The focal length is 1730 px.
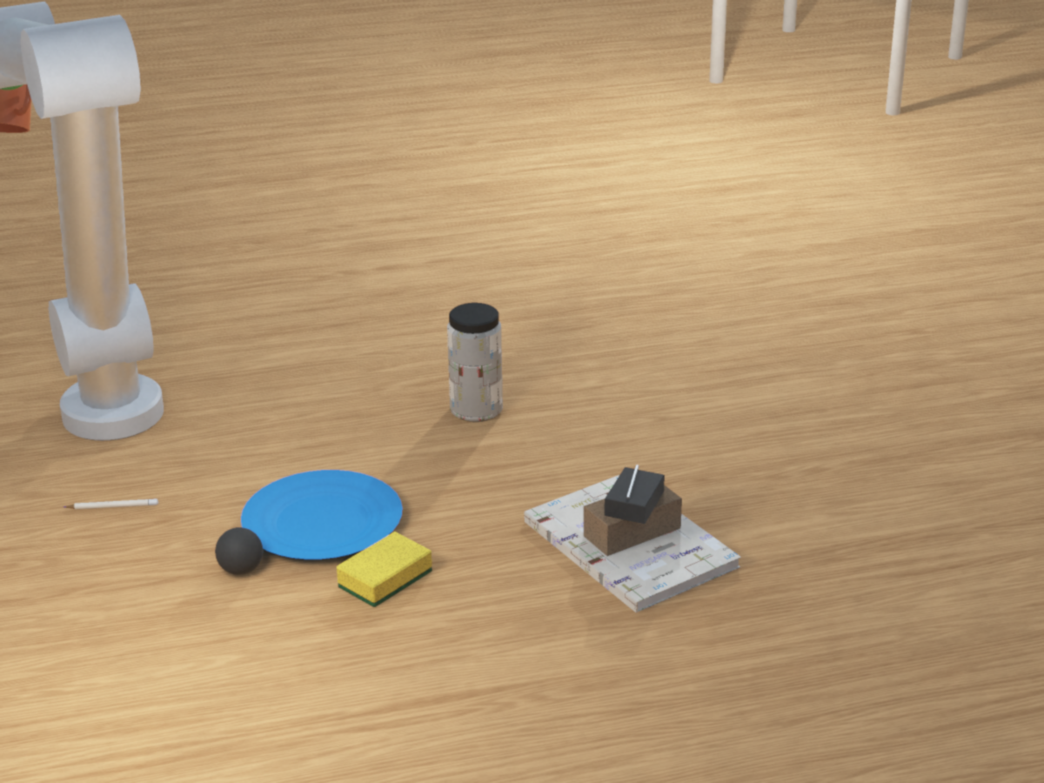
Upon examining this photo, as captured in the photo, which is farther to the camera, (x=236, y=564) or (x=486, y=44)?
(x=486, y=44)

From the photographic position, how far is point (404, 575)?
79.99 inches

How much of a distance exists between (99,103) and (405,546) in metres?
0.635

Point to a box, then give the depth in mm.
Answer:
[630,532], 2072 mm

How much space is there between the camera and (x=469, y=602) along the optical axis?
2018mm

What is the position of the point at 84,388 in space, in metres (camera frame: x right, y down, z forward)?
(-0.591, -0.004, 2.342)

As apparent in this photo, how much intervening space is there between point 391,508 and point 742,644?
1.601 feet

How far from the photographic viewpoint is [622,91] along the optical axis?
3.515 m

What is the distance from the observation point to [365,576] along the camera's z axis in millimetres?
2012

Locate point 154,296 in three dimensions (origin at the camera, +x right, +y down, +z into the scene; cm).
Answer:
(-57.8, -15.0, 272.5)

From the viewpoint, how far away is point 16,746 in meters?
1.809

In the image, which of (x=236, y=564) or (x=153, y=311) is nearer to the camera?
(x=236, y=564)

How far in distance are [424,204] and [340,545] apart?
1.052m

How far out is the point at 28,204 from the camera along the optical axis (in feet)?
9.997

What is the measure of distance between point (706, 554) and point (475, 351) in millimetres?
449

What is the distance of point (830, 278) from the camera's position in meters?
2.755

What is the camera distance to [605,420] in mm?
2377

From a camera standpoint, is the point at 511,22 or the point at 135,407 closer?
the point at 135,407

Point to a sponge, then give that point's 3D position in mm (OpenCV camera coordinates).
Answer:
[384, 569], at (-161, 208, 2024)
